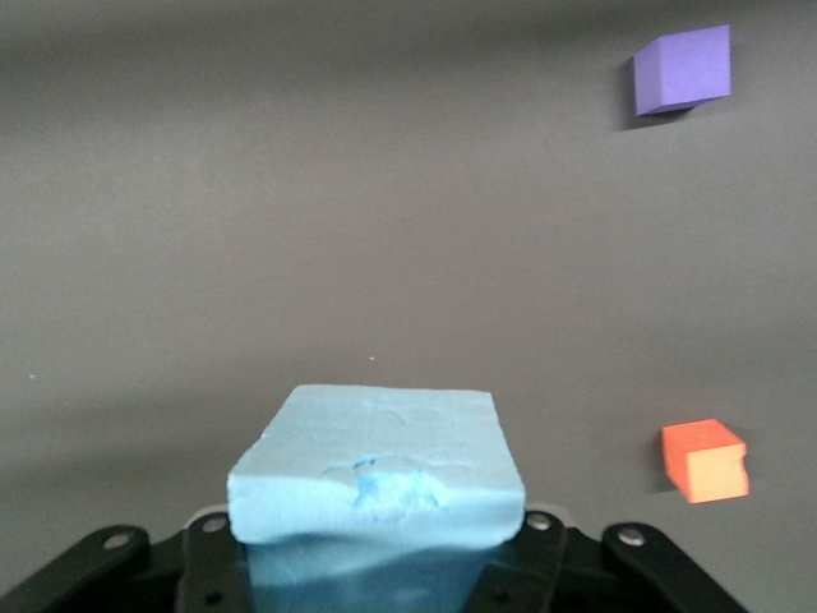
<question>Test: the orange block width greater than 6 centimetres? Yes or no?</question>
<answer>Yes.</answer>
